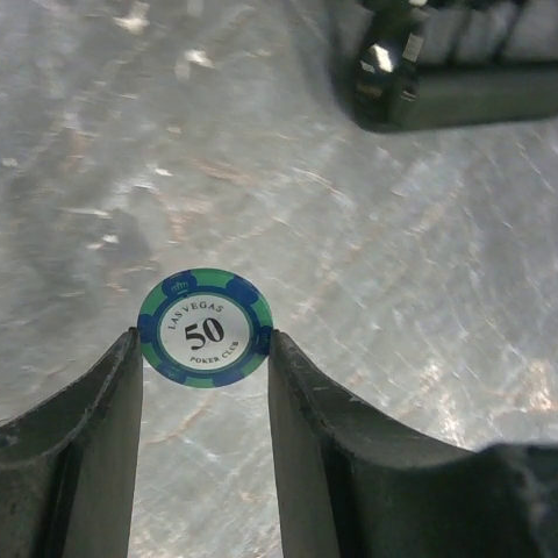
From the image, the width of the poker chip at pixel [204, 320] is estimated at 1.5 inches.
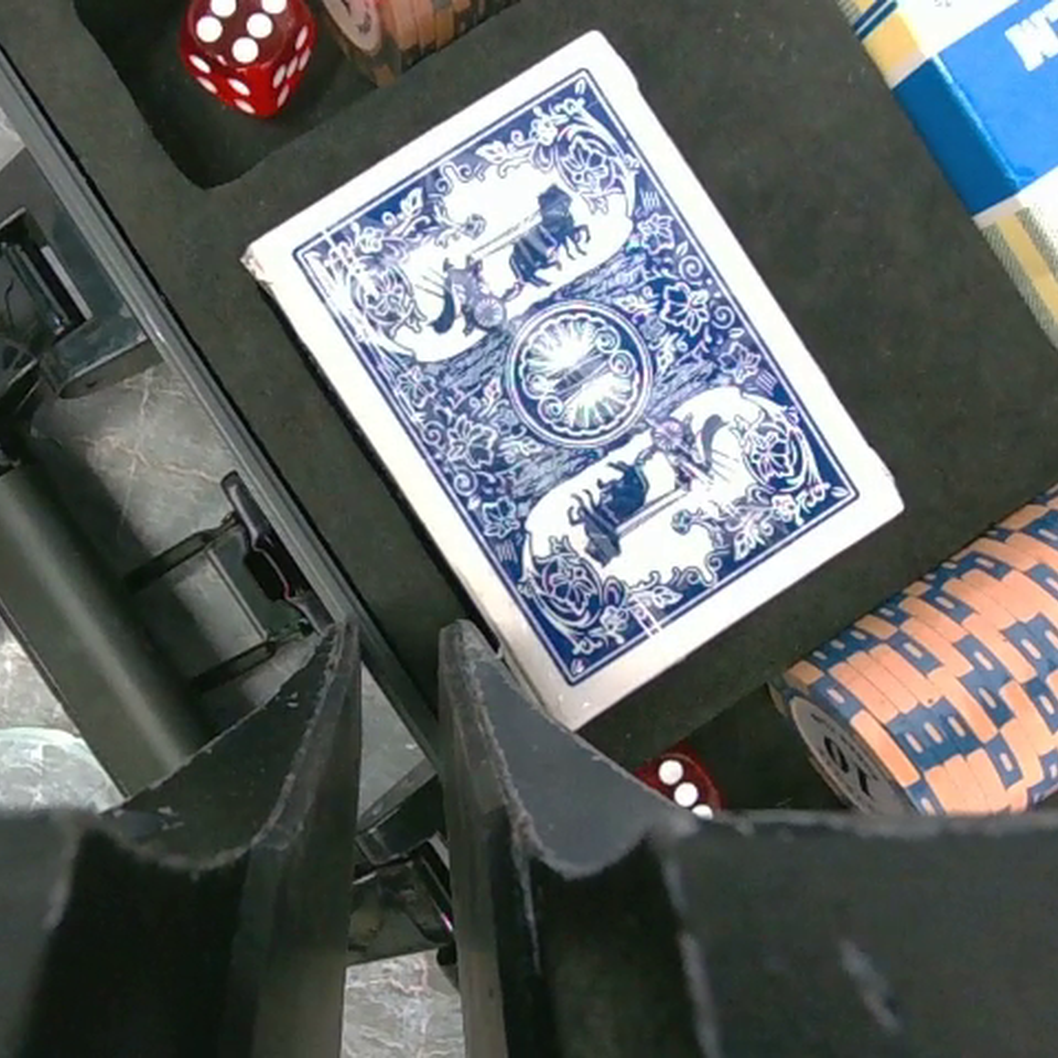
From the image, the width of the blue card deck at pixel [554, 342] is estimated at 2.6 inches.
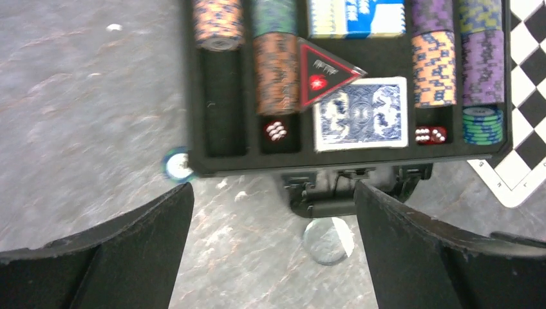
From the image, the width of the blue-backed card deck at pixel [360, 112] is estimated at 2.5 inches.
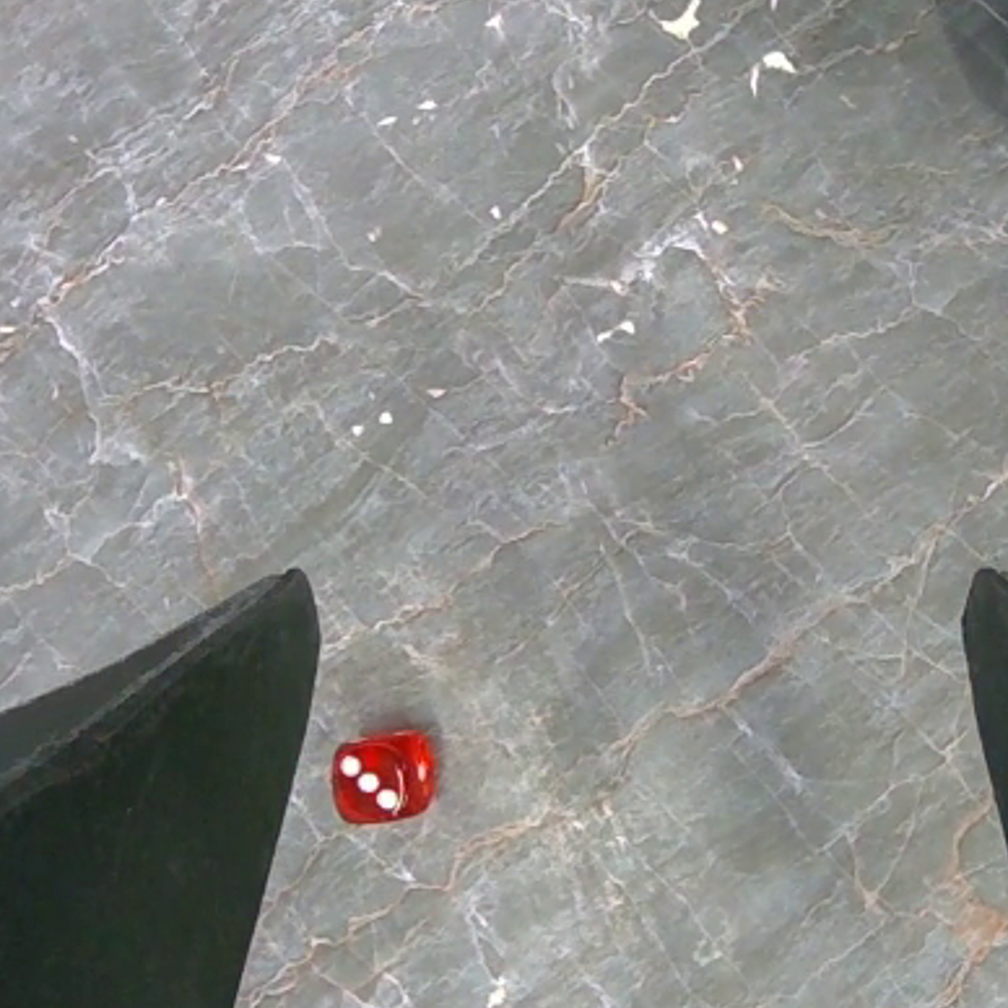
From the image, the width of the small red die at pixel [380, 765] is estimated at 0.8 inches.
